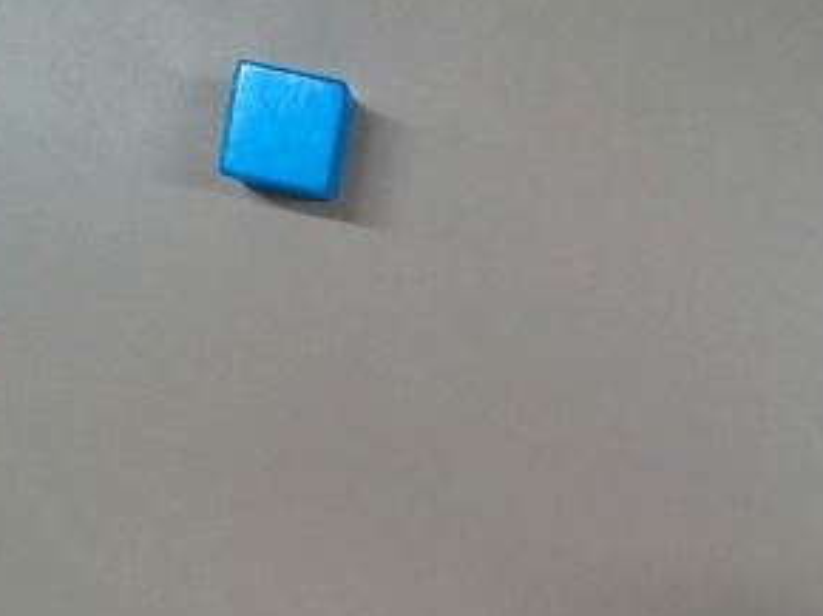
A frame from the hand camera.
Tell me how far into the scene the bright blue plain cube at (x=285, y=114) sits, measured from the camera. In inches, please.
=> 19.1 in
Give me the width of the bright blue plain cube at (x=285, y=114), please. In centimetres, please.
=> 5.2 cm
